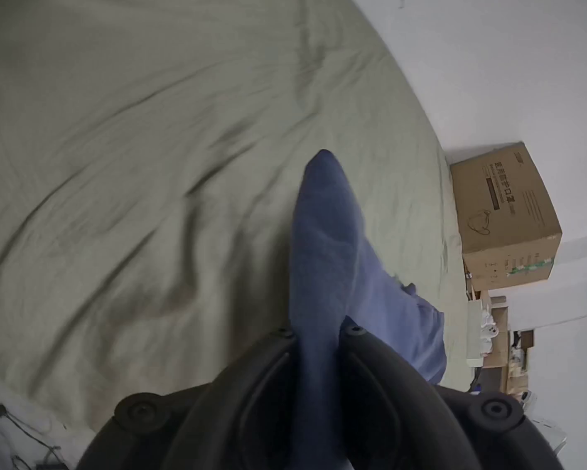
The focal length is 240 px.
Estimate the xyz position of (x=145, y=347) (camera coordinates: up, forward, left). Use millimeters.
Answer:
(-62, 105, 82)

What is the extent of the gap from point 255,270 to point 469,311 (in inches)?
42.47

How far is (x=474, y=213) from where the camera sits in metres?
0.904

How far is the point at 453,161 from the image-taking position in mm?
1116

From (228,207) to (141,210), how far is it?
0.059m

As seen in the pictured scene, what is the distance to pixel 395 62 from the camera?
73.0 cm

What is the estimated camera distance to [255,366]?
0.072 metres

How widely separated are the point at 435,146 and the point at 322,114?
0.862 metres

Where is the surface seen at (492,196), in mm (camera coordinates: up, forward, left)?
(176, 863, -958)

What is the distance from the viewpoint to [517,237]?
689mm

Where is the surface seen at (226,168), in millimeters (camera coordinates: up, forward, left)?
(47, 159, 48)

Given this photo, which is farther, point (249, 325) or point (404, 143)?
point (404, 143)

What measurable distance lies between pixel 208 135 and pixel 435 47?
3.508 ft

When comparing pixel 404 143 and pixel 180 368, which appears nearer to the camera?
pixel 180 368

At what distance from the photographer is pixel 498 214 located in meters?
0.801

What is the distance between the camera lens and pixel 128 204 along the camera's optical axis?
111 mm

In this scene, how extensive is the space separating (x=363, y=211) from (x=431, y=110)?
1.023 meters

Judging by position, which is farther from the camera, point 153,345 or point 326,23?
point 326,23

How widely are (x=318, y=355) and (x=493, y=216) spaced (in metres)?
1.168

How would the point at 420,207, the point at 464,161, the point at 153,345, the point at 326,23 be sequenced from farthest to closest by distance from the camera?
the point at 464,161, the point at 420,207, the point at 326,23, the point at 153,345

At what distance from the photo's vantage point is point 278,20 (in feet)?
0.758

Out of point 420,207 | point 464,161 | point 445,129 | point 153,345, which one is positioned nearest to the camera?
point 153,345

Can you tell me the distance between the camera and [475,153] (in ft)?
3.297
